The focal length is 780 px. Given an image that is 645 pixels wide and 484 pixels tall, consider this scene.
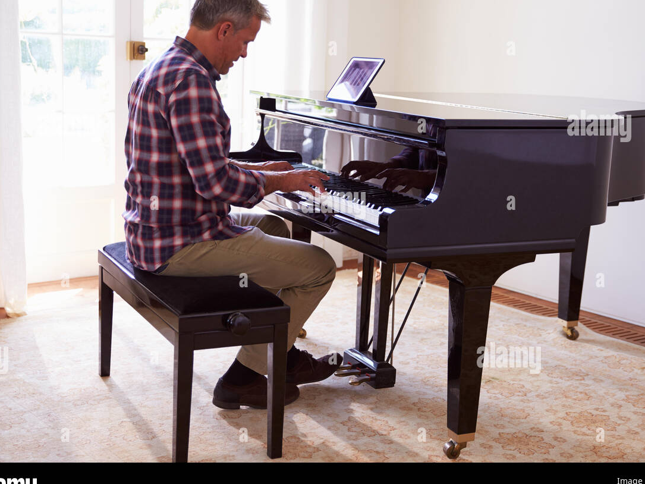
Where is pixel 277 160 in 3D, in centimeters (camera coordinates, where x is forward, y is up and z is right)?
(322, 33, -18)

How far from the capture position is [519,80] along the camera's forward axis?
440 cm

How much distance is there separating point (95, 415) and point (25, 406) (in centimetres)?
27

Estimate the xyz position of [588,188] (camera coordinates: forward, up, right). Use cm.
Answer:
(243, 17, 83)

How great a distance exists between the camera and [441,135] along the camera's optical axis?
222 cm

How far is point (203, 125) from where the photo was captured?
225 cm

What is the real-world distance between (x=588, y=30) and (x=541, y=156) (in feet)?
6.62

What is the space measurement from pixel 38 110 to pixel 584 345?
119 inches

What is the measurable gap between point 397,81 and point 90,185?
215cm

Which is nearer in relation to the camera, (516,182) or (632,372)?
(516,182)

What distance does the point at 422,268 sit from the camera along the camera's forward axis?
5.02 m

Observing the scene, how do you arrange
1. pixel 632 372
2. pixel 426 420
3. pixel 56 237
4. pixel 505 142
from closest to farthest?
pixel 505 142
pixel 426 420
pixel 632 372
pixel 56 237

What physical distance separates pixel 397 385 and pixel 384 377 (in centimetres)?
11

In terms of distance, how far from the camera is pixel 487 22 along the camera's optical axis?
14.9 ft

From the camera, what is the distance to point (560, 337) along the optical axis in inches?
148

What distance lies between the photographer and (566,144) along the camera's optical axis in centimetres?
237

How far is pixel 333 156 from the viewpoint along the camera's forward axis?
9.38 ft

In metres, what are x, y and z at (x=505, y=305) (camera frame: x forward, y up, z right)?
(4.29, -0.35, 1.00)

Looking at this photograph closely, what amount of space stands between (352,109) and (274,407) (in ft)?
3.29

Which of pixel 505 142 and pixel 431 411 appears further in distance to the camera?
pixel 431 411

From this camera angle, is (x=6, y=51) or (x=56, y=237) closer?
(x=6, y=51)

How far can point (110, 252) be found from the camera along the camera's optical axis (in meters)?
2.83

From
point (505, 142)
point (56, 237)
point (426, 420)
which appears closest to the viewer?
point (505, 142)
